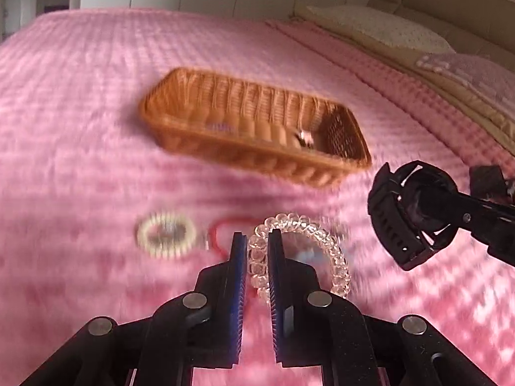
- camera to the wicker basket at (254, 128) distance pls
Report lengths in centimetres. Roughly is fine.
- Roughly 46 centimetres.
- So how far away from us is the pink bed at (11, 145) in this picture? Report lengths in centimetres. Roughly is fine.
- 30 centimetres, roughly.
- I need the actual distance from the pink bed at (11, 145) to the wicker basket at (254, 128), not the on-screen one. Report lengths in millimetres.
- Best guess: 352 millimetres.
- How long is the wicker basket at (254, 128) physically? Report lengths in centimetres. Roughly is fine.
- I make the wicker basket at (254, 128) about 29 centimetres.
